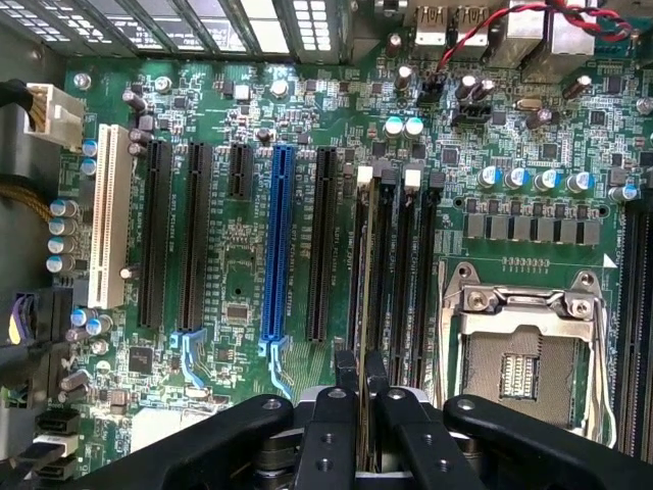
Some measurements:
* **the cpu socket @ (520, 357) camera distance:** 18.5cm
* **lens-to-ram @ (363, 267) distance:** 18.8cm
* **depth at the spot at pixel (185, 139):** 19.8cm
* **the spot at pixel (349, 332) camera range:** 19.1cm
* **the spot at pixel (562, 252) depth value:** 18.6cm
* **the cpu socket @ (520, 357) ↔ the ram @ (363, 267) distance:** 8.4cm
